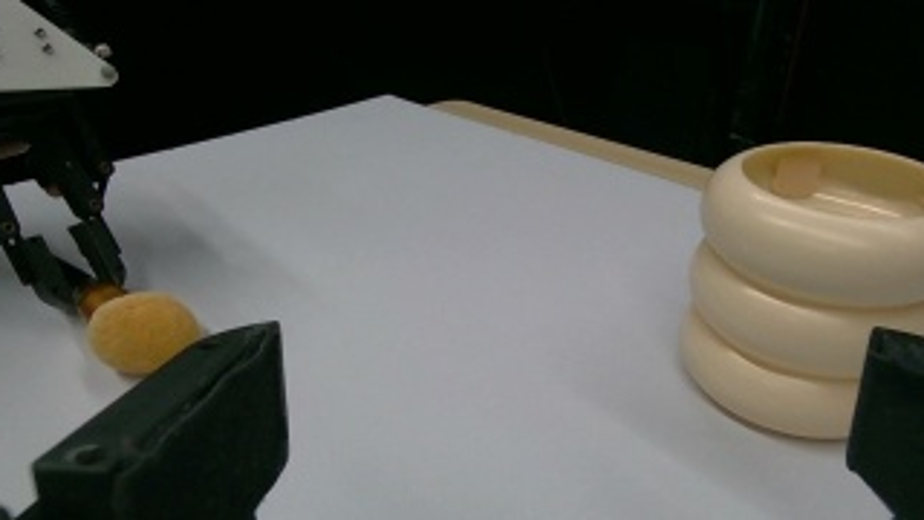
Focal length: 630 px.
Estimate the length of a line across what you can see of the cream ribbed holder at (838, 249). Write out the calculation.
Physical span ~ 13.1 cm
Opposite edges: (808, 438), (857, 144)
Apparent span = sqrt((857 - 808)**2 + (438 - 144)**2) = 298 px
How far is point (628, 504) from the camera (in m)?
0.232
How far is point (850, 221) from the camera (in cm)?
21.5
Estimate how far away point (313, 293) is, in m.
0.364
